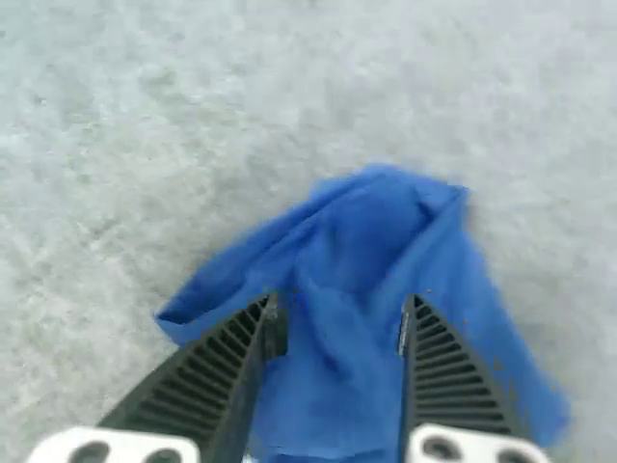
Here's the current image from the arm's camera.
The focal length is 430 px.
- pixel x=134, y=332 depth estimate (cm): 21.9
- camera range to the blue shirt seen at x=386, y=251 (cm): 21.7
- pixel x=190, y=108 camera distance (cm): 23.8
- dist pixel x=190, y=108 to the blue shirt seen at x=386, y=251 (cm): 13.1
- distance camera to pixel x=254, y=95 (cm): 24.3
- pixel x=415, y=37–pixel x=51, y=176 distance (cm): 21.6
- pixel x=51, y=176 depth value (cm): 22.7
